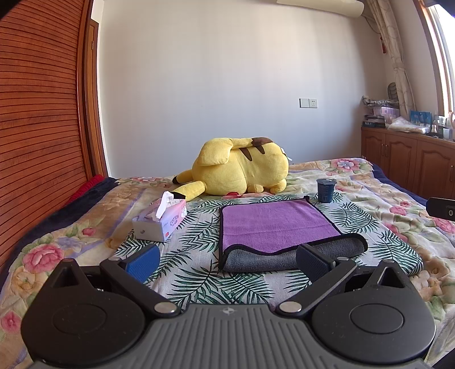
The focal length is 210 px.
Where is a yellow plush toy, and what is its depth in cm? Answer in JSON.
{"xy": [242, 170], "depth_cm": 80.3}
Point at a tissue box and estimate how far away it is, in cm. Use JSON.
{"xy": [160, 221], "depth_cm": 46.1}
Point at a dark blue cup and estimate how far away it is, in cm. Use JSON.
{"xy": [326, 189], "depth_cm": 61.9}
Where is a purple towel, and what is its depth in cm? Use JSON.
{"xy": [272, 223], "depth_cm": 52.6}
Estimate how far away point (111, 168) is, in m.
1.831
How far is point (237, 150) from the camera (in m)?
0.823
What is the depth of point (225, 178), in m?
0.780
